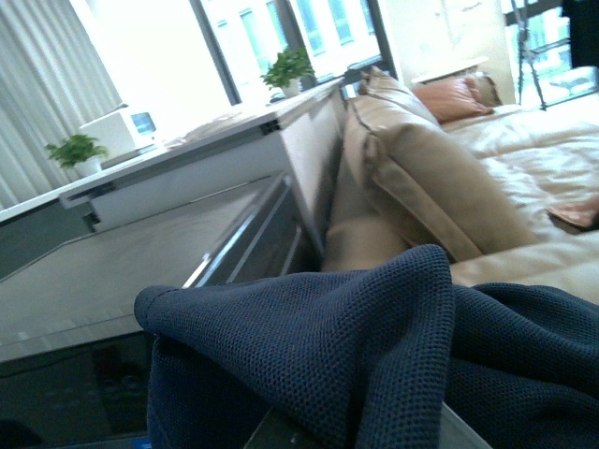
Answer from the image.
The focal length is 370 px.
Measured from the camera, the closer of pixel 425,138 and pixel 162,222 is pixel 425,138.
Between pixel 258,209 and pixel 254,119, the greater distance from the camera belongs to pixel 254,119.
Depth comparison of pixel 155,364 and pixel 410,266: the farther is pixel 155,364.
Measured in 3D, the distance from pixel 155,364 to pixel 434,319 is 3.1 inches.
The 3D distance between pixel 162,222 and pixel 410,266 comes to 26.7 inches.
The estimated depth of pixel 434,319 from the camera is 2.7 inches.
